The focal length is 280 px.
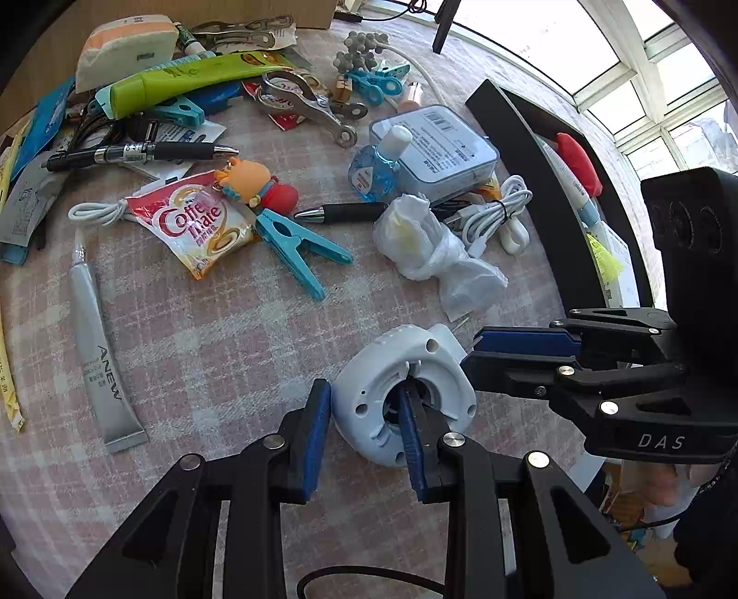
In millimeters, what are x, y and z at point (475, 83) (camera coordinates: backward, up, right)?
(-280, 326, 158)

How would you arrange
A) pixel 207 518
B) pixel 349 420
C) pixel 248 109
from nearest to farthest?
pixel 207 518
pixel 349 420
pixel 248 109

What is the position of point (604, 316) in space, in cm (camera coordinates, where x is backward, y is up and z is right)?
(-12.3, -0.2, 14.1)

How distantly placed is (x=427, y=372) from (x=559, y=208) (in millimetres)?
218

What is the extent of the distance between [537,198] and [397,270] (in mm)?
180

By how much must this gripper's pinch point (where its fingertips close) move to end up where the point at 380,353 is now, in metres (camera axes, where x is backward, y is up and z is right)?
(0.025, 0.019, 0.006)

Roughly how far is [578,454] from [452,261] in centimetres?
25.4

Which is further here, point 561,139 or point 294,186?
point 561,139

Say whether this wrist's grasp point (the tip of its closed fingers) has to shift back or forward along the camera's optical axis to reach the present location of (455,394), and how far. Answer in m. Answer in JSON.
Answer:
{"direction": "back", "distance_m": 0.023}

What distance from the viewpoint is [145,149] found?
0.10 metres

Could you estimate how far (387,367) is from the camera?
0.10 metres

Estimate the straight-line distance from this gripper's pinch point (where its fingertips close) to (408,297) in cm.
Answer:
6.0

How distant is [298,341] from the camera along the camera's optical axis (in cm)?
13.6

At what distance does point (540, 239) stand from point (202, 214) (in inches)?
10.92

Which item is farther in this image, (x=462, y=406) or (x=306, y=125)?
(x=306, y=125)

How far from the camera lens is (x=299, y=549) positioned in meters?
0.11

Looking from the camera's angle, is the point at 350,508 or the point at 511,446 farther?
the point at 511,446

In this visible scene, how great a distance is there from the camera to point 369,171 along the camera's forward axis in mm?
143

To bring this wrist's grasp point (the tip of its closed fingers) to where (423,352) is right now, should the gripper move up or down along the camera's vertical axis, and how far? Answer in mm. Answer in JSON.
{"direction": "up", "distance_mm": 20}

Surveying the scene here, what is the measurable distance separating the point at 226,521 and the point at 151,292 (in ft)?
0.40

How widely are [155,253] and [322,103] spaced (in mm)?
140

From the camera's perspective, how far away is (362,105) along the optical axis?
0.16 metres

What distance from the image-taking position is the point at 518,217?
225 mm

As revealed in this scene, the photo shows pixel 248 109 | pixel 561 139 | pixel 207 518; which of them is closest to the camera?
pixel 207 518

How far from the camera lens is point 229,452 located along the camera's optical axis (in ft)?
0.37

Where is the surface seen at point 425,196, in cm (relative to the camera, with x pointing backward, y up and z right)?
(-14.7, 6.5, 3.4)

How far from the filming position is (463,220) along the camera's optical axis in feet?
0.56
